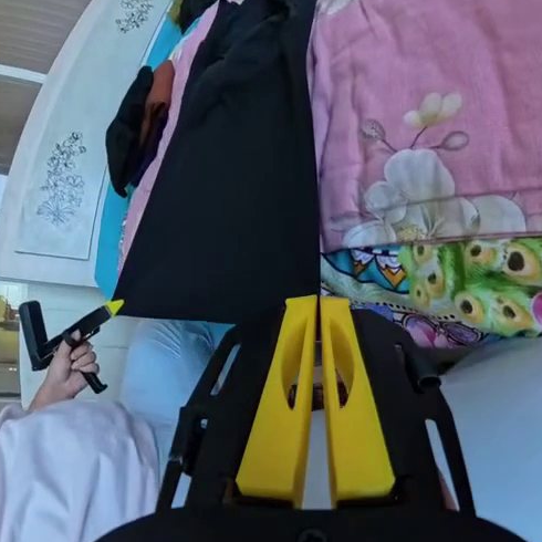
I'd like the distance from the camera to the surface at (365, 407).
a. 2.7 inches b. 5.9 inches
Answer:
a
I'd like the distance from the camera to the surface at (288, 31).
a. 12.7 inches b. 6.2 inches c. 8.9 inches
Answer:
a
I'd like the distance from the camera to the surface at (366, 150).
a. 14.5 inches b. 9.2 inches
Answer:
b
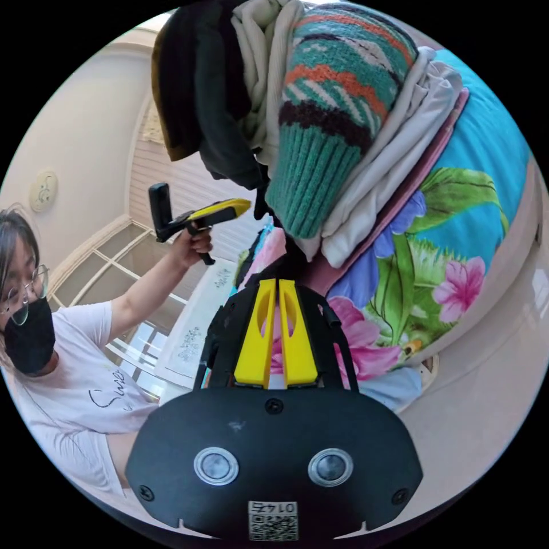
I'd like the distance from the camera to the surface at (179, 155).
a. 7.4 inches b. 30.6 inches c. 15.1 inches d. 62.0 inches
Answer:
a
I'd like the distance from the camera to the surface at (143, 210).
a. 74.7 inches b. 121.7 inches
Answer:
a
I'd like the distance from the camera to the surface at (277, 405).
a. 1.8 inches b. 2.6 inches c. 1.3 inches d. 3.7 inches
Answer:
a
